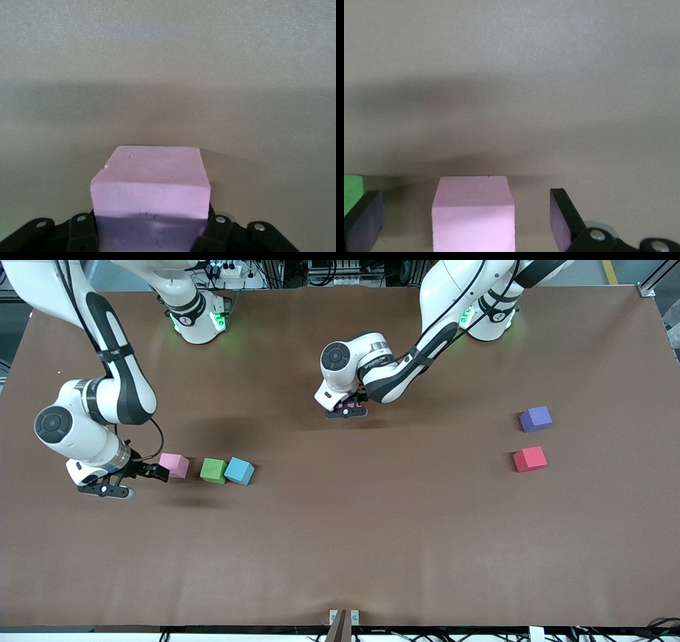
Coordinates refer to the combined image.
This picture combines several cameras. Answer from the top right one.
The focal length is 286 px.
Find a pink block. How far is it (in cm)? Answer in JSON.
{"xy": [473, 214], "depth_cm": 21.0}
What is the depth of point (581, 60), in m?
0.257
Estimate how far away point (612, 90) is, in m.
0.260
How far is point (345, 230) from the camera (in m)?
0.113
